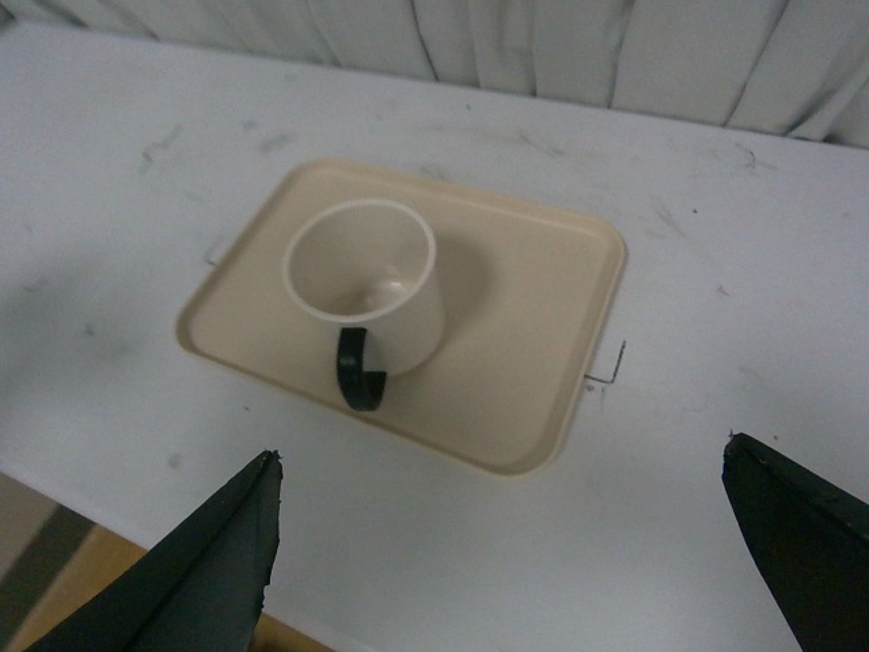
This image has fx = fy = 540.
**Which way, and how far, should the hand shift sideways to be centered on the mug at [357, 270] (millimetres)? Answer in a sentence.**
To line the gripper up with the mug at [357, 270], it needs to move 68 millimetres left.

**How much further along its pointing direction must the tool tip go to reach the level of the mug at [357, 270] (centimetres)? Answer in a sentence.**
Depth-wise, along the approach, the mug at [357, 270] lies in front of the fingers by 30.4 centimetres.

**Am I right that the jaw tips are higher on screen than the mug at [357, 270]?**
No.

